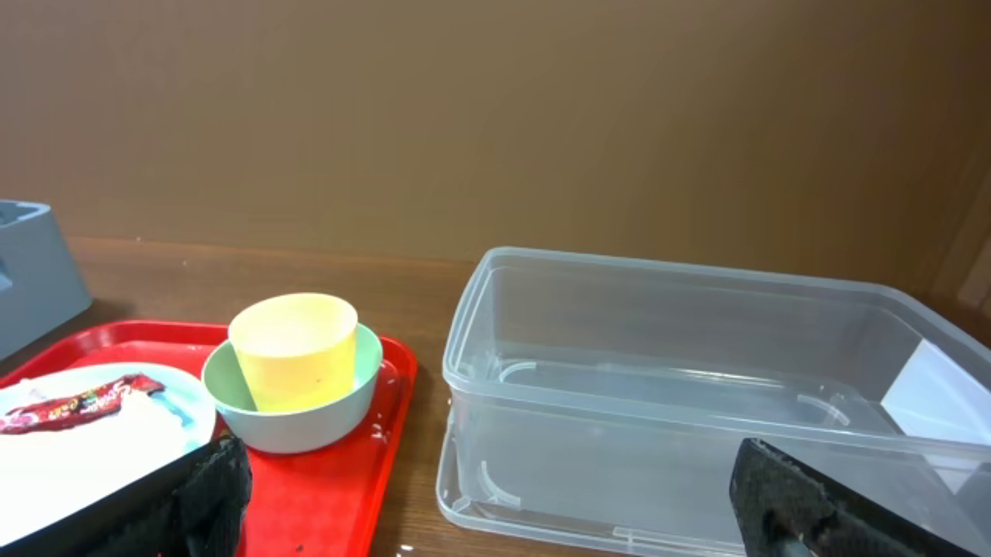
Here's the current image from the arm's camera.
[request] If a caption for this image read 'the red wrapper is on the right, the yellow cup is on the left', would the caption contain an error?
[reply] yes
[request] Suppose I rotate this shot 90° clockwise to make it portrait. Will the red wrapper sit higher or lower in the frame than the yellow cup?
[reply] higher
